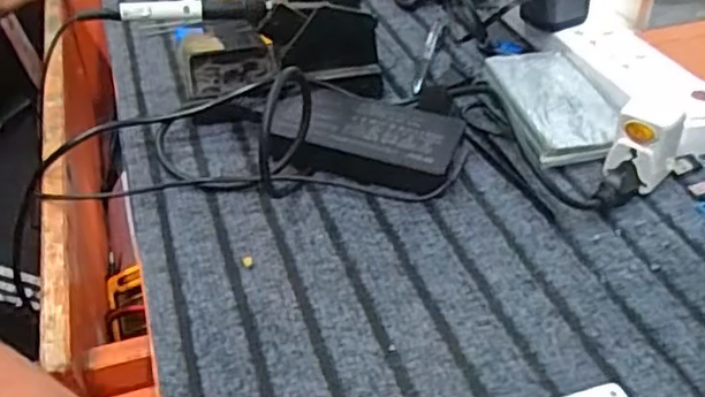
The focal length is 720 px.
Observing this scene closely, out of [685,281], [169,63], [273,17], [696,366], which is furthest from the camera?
[169,63]

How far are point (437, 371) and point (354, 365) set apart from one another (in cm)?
4.5

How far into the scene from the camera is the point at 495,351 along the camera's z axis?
15.97 inches

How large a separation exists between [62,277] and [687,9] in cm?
167.3

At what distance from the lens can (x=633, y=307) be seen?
42.8 cm

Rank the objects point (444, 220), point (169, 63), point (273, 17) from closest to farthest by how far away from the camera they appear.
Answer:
point (444, 220) → point (273, 17) → point (169, 63)

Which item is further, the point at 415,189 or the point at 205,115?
the point at 205,115

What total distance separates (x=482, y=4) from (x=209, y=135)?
351 mm

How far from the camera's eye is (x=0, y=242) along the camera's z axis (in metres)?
0.798

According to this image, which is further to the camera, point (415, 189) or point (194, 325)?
point (415, 189)

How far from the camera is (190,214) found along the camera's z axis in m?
0.504

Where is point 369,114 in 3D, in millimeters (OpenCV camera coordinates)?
(13, -64, 549)

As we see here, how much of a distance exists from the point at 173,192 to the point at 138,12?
6.05 inches

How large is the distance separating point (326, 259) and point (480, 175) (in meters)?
0.138

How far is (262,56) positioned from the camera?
2.123 ft

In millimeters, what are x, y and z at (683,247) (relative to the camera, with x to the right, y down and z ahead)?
(210, 31, 467)

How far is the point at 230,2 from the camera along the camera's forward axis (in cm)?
58.1

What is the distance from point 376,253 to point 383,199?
0.162ft

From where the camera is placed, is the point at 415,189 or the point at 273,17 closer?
the point at 415,189

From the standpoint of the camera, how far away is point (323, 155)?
20.48 inches

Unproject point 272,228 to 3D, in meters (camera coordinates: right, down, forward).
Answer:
(-0.054, 0.020, 0.488)

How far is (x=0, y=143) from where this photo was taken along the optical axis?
2.914 feet

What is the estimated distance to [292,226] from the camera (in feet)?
1.602
